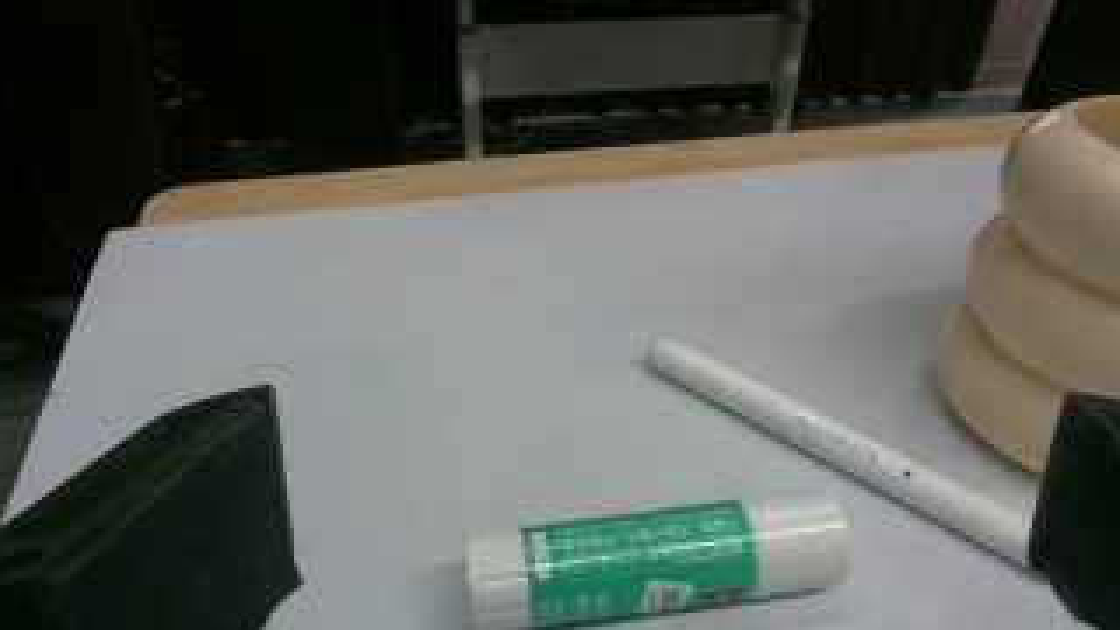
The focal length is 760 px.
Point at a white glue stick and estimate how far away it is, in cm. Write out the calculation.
Position in the image: (659, 558)
Opposite edges: (467, 588), (848, 538)
Size in the image = sqrt((848 - 467)^2 + (588 - 538)^2) = 384 px
Physical size: about 9.7 cm
Depth = focal length * physical size / size in the image = 760 * 9.7 / 384 = 19.2 cm
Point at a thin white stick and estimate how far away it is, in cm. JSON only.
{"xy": [838, 446], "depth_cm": 23.8}
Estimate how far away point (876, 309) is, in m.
0.321
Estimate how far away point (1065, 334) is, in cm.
21.3
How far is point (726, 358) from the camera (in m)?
0.289
